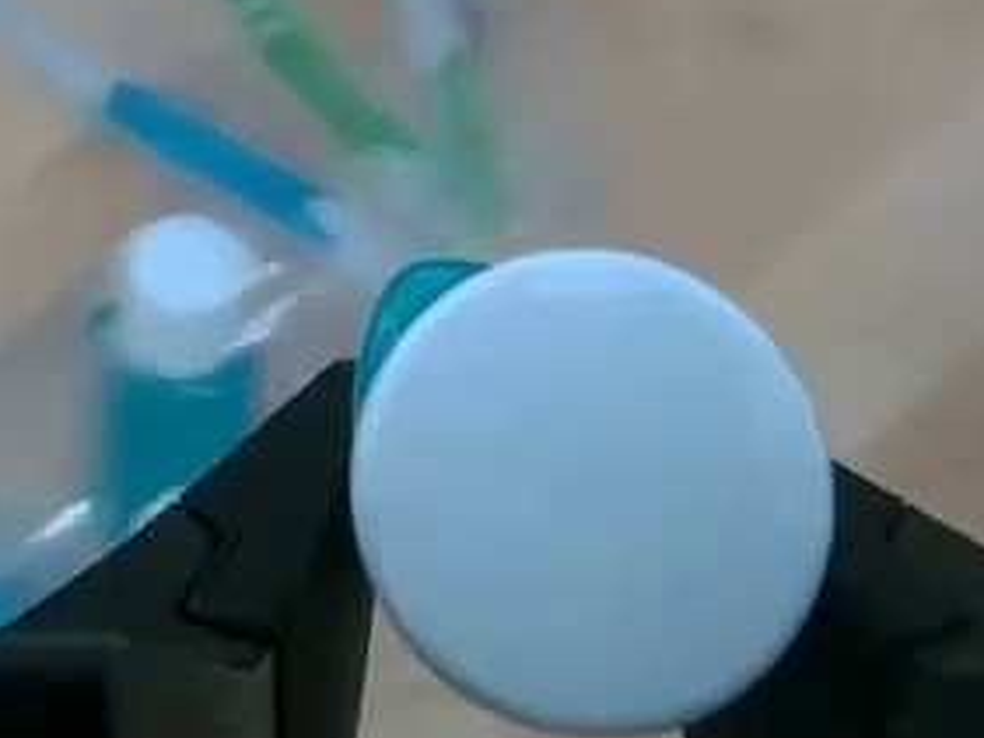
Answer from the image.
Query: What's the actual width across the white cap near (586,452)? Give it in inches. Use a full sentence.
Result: The real width of the white cap near (586,452) is roughly 1.1 inches.
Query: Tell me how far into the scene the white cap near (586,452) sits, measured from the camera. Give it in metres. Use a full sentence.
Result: Looking through the camera, the white cap near (586,452) is about 0.067 metres away.
